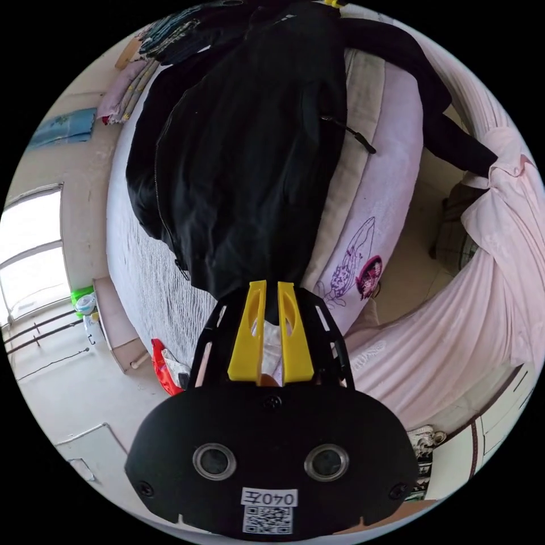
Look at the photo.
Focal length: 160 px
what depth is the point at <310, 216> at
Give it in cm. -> Around 14.6 centimetres.
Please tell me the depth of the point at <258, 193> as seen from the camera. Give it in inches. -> 6.0 inches.
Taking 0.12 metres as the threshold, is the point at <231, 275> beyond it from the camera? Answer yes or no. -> yes
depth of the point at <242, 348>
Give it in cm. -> Around 7.1 centimetres.
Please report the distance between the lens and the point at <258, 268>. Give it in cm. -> About 17.9 centimetres.
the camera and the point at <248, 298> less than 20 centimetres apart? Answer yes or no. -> yes
